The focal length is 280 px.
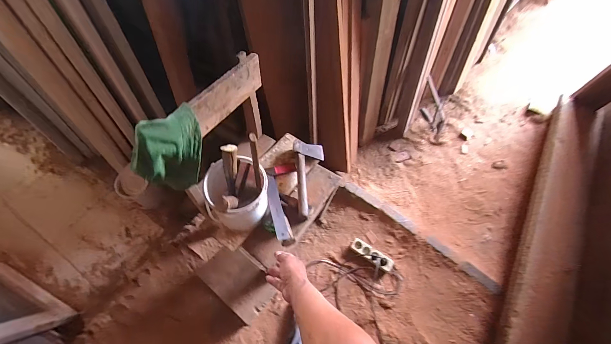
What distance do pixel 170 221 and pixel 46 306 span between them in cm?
64.4

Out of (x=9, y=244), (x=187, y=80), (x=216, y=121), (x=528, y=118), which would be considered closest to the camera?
(x=216, y=121)

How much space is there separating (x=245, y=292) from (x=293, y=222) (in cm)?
39.8

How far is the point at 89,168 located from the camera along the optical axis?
67.57 inches

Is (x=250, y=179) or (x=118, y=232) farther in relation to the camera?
(x=118, y=232)

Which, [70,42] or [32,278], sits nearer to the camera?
[70,42]

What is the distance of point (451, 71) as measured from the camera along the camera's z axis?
1748 mm

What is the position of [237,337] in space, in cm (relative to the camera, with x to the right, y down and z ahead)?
(-29.5, 71.6, 119.5)

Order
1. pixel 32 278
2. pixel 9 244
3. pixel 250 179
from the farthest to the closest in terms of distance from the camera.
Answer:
pixel 9 244 > pixel 32 278 > pixel 250 179

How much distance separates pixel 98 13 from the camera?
1.02m

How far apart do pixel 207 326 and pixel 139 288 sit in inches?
14.52

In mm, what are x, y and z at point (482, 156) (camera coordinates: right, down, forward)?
(1122, -101, 1752)

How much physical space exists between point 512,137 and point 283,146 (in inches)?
62.20

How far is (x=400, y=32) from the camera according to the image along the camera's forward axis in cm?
129.7

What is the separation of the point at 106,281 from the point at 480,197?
82.11 inches

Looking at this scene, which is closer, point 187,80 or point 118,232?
point 187,80

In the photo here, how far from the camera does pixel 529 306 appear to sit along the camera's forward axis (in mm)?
997

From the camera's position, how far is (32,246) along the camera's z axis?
5.191ft

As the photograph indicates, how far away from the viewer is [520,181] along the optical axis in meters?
1.58

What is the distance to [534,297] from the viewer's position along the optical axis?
1041 millimetres

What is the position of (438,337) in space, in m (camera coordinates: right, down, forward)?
(0.567, 0.704, 1.176)

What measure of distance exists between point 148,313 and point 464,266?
57.80 inches

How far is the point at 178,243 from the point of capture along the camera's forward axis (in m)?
1.34
